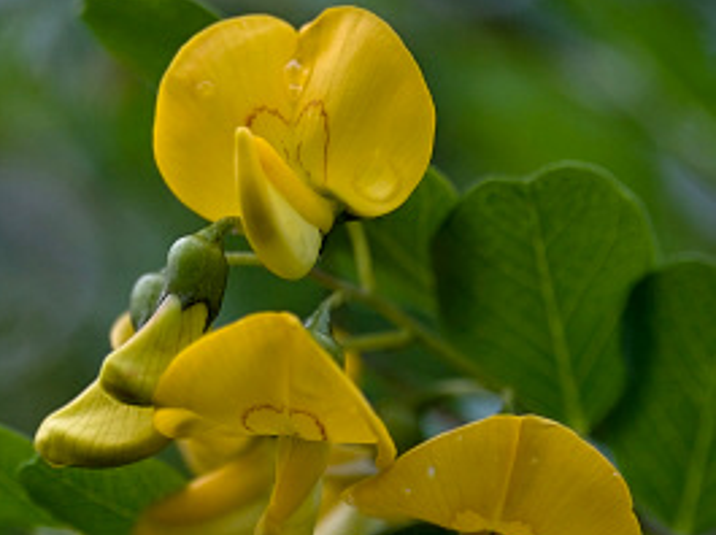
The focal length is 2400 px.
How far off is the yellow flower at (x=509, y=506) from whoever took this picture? 17.3cm.
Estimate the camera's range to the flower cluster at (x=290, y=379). About 17.0cm.
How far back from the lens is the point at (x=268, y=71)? That's 17.8cm.
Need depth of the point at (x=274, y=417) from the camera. I'd say 17.5cm.
